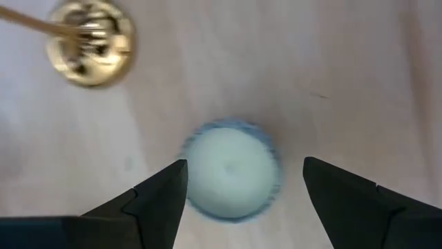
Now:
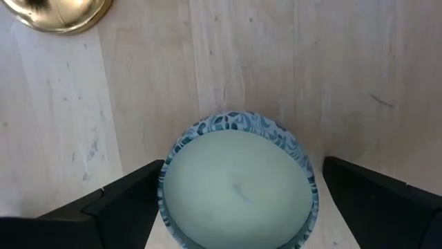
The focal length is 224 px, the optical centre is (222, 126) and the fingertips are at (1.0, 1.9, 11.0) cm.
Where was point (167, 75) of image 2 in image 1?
[171, 103]
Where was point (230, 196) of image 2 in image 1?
[221, 175]
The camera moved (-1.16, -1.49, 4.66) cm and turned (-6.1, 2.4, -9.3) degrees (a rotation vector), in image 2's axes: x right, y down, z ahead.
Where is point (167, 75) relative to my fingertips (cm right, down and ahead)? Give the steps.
Same point in image 1: (171, 103)
Lens distortion: small
Corrected for the turn = (171, 103) rotated by (6.1, -2.4, 9.3) degrees = (167, 69)
Disparity in y = 69 - 75 = -6 px, too small to triangulate
Depth ~ 11.1 cm
Right of the camera = (x - centre x) * depth / focal length = (167 - 222) * 11.1 / 224 = -2.7 cm
Down from the camera = (y - centre y) * depth / focal length = (75 - 126) * 11.1 / 224 = -2.5 cm
Offset = (right, down, depth) - fingertips = (-2.7, -2.5, 11.1) - (1.0, 1.9, 11.0) = (-3.7, -4.4, 0.1) cm
Between the fingers? no
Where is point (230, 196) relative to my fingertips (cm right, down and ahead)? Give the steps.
Same point in image 1: (221, 175)
Lens distortion: small
Corrected for the turn = (221, 175) rotated by (6.1, -2.4, 9.3) degrees = (206, 149)
Disparity in y = 149 - 196 = -47 px
Pixels from centre = 149 - 126 = 23 px
Depth = (focal length * move down - pixels from centre * move ahead) / disparity = (224 * (-1.49) - 23 * 4.66) / (-47) = (-333.76 - 107.18) / (-47) = -440.94 / (-47) = 9.4 cm
Right of the camera = (x - centre x) * depth / focal length = (230 - 222) * 9.4 / 224 = 0.3 cm
Down from the camera = (y - centre y) * depth / focal length = (196 - 126) * 9.4 / 224 = 2.9 cm
Offset = (right, down, depth) - fingertips = (0.3, 2.9, 9.4) - (1.0, 1.9, 11.0) = (-0.7, 1.0, -1.6) cm
Between the fingers? yes
